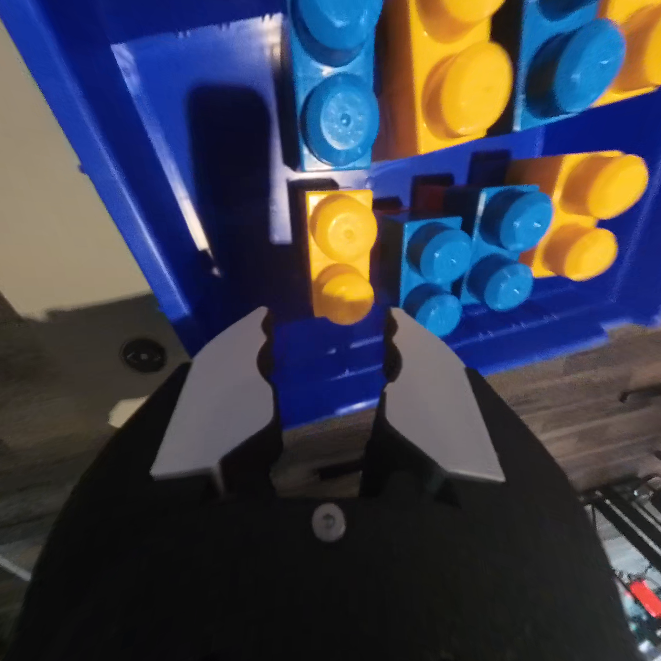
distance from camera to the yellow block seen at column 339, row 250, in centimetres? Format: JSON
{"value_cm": 12.0}

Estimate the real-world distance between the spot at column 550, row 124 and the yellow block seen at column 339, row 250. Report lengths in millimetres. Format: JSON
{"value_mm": 199}

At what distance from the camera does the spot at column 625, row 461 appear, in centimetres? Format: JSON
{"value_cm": 203.8}

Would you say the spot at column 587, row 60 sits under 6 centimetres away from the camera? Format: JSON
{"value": false}

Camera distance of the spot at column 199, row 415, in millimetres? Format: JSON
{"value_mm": 73}

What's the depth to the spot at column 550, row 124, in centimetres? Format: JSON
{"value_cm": 19.3}

